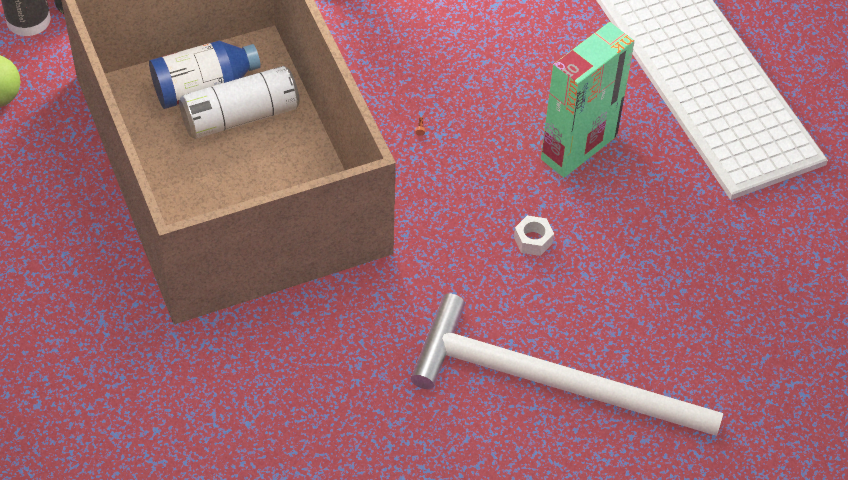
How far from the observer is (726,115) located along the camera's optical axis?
2.174m

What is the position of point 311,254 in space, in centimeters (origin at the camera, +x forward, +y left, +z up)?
(199.7, 12.3, -1.6)

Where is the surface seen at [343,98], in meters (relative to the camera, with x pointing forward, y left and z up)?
(2.018, 0.089, 0.157)

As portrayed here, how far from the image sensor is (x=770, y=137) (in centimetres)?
215.2

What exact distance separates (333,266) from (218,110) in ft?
0.786

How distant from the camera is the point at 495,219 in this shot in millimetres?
2094

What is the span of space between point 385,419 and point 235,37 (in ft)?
1.853

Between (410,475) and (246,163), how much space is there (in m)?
0.448

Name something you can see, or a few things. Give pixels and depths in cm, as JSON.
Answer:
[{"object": "can", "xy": [239, 102], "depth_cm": 211.8}, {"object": "keyboard", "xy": [717, 92], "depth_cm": 219.0}]

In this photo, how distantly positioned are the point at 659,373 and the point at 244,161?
54.3 cm

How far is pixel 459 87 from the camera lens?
2205 mm

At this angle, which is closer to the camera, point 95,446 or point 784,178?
point 95,446

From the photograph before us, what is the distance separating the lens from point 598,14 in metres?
2.280

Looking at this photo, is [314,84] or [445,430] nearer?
[445,430]

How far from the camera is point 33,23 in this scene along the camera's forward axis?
7.280ft

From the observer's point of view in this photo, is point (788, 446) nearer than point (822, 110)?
Yes

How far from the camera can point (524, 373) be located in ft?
6.414

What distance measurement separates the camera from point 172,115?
7.101 feet
